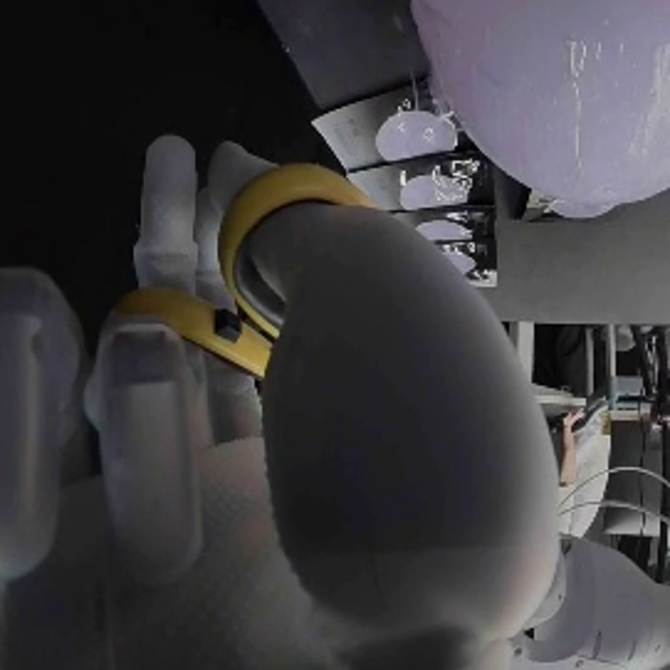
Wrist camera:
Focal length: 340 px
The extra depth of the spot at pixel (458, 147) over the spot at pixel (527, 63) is 8.8 inches.
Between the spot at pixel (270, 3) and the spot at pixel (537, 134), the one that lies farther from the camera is the spot at pixel (270, 3).
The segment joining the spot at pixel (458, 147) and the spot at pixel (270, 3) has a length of 8.7 inches.
